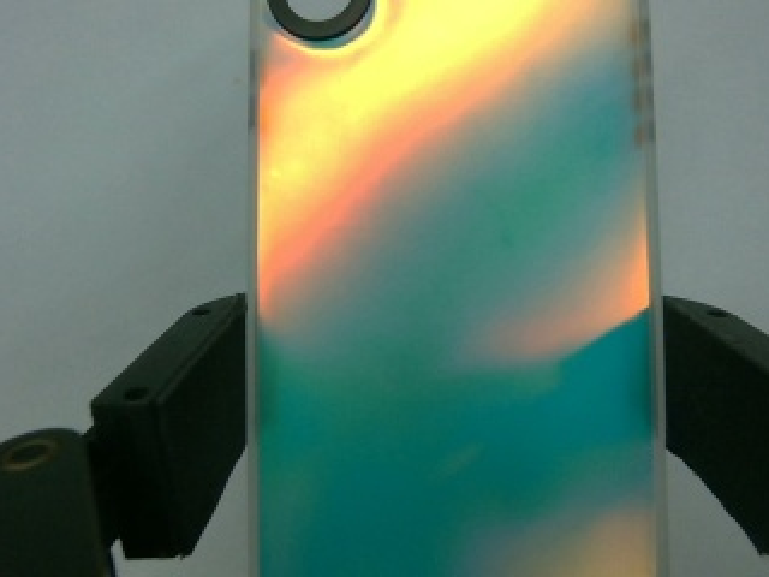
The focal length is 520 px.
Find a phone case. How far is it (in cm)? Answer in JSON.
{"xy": [455, 448], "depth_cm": 7.7}
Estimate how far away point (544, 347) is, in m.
0.078
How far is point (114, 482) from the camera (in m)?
0.066
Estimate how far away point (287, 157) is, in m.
0.080
